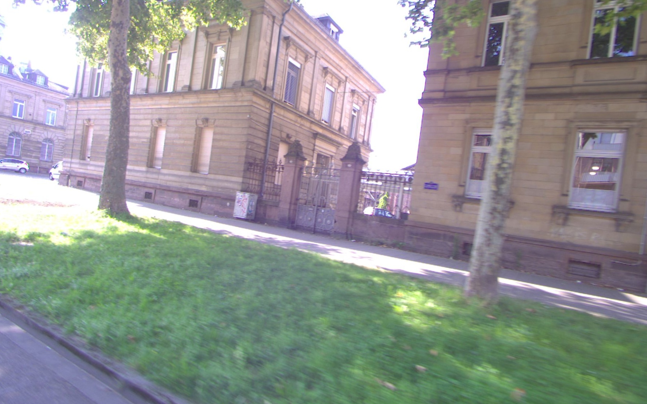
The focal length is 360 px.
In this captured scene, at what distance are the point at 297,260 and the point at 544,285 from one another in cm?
538

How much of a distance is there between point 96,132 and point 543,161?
22.8 metres

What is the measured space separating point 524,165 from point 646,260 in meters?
3.47

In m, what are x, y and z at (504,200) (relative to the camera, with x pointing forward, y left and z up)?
(5.47, -2.73, 0.03)

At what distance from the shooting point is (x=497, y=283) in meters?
5.49

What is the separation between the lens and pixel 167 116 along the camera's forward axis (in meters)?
18.2

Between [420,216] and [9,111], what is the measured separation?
169ft

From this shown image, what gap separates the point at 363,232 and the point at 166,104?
12361 mm

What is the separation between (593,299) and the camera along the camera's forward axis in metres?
6.91

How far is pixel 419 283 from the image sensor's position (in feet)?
21.4

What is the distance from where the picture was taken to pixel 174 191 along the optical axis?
691 inches

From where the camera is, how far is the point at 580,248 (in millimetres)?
9366

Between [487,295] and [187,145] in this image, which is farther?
[187,145]

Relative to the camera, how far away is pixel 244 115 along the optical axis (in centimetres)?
1557

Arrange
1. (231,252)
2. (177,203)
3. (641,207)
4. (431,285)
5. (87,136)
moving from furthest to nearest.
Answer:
1. (87,136)
2. (177,203)
3. (641,207)
4. (231,252)
5. (431,285)

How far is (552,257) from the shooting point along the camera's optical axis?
9683 millimetres

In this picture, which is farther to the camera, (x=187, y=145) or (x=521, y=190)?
(x=187, y=145)

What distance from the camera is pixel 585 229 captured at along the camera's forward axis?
9.39m

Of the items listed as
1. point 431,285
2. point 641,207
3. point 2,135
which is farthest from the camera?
point 2,135

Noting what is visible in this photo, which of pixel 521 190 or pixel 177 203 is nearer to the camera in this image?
pixel 521 190

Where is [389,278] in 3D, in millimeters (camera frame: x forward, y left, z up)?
(6526, -1192, -1334)

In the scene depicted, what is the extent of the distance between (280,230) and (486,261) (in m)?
8.43

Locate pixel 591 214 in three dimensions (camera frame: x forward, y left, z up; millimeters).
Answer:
(9293, -6847, -321)
